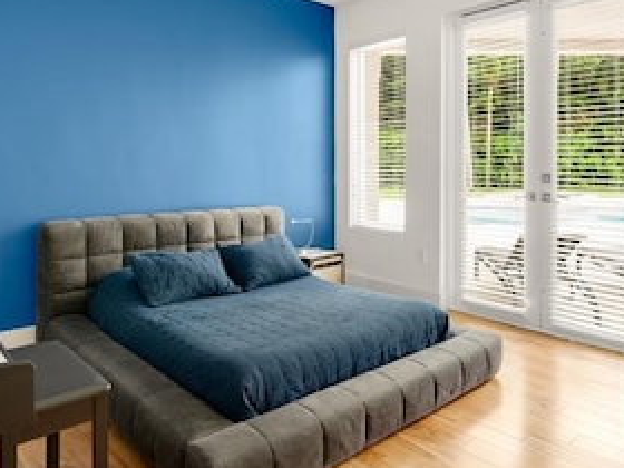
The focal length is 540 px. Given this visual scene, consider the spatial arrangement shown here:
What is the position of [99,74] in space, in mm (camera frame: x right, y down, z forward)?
(-1440, -1142, 3870)

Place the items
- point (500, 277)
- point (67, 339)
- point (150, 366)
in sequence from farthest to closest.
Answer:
point (500, 277) → point (67, 339) → point (150, 366)

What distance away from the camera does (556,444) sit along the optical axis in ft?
7.83

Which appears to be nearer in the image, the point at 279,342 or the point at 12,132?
the point at 279,342

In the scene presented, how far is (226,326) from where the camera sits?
292cm

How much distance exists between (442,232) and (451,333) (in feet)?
4.34

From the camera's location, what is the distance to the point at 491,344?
3055mm

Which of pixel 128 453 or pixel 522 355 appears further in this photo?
pixel 522 355

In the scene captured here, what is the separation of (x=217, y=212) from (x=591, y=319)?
285 cm

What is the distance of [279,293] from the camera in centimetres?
358

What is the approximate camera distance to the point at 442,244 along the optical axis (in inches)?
172

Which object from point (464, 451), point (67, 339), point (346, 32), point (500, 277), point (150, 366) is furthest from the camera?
point (346, 32)

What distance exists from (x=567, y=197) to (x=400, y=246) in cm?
162

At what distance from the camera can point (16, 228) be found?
3.72m

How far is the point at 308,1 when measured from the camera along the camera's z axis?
4.91m

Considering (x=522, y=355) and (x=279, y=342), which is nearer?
(x=279, y=342)

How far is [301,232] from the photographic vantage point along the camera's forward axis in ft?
17.1

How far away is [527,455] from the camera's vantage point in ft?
7.62

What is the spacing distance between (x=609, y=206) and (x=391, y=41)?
7.95 ft

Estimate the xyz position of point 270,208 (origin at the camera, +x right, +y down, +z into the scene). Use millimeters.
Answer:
(-303, -253, 4686)

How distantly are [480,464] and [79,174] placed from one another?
3096mm

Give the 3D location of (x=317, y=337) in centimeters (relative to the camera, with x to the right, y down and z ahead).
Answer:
(6, 48, 268)

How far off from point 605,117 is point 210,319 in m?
2.72
